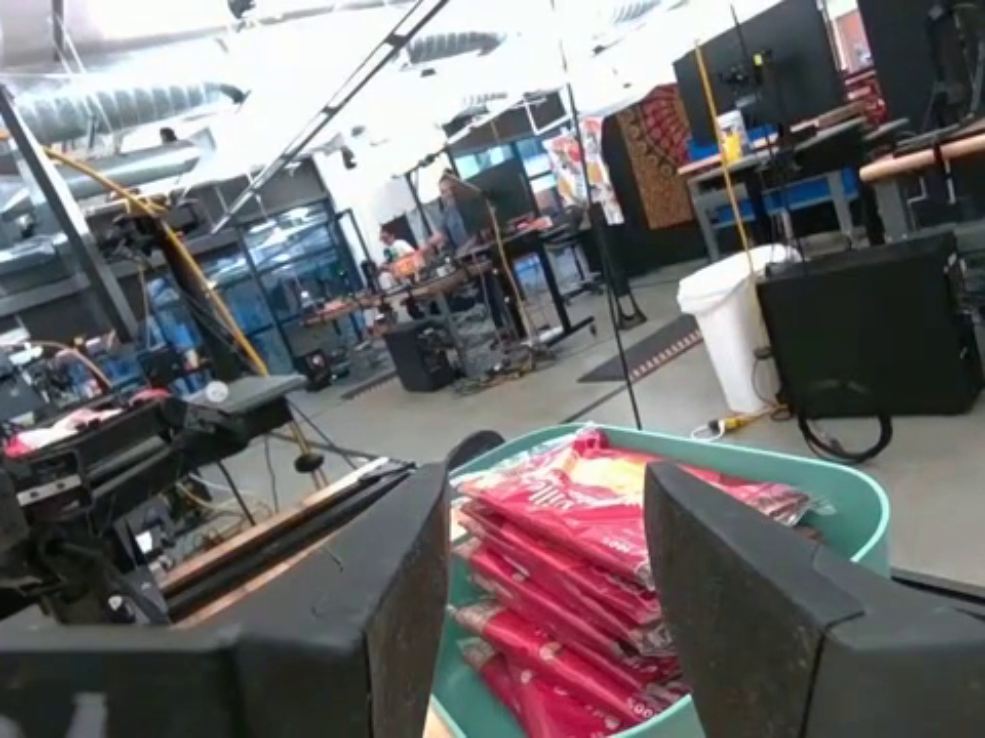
Prompt: If the end effector wanted to touch the teal basket located at (854, 525), how should it shift along each of its own axes? Give it in millimetres. A rough figure will do.
Response: 138 millimeters to the right / 98 millimeters down / 134 millimeters forward

Prompt: If the end effector wanted to touch the red popcorn packet located at (485, 618), how should it shift along each of its own axes? Give it in millimetres. A rough figure will do.
Response: 14 millimeters to the left / 204 millimeters down / 202 millimeters forward

